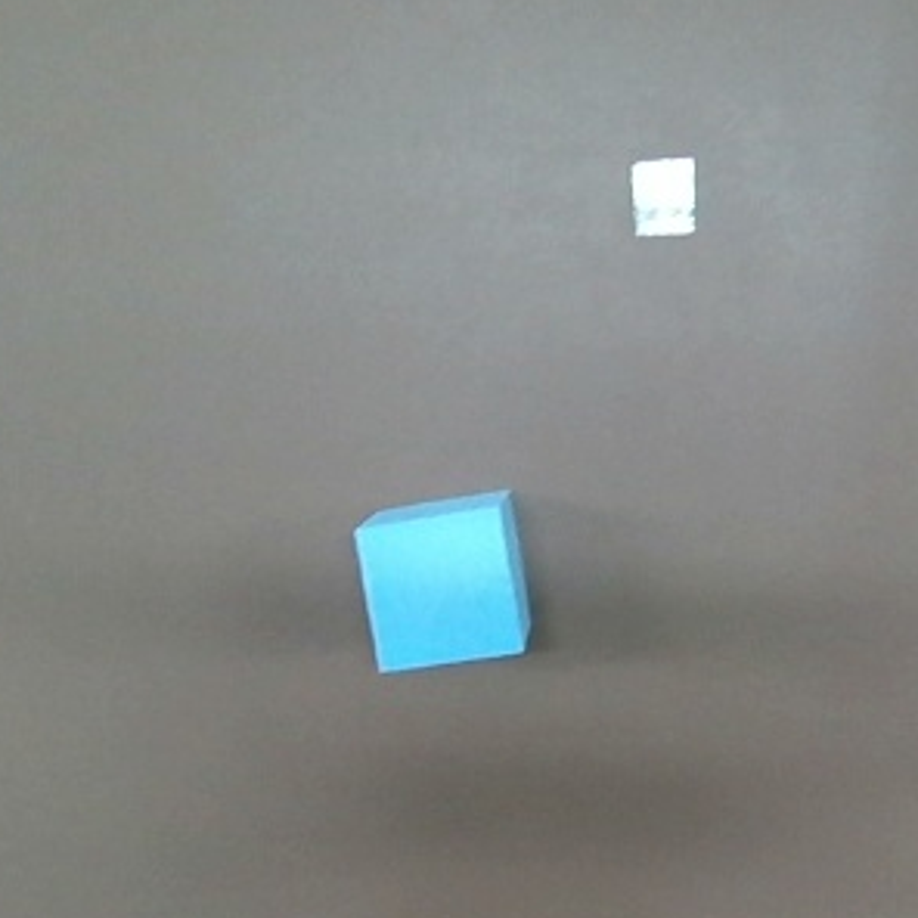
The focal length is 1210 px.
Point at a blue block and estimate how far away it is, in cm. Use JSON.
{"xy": [445, 559], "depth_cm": 49.5}
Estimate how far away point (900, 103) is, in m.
0.494
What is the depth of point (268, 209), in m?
0.502
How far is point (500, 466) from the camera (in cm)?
53.1
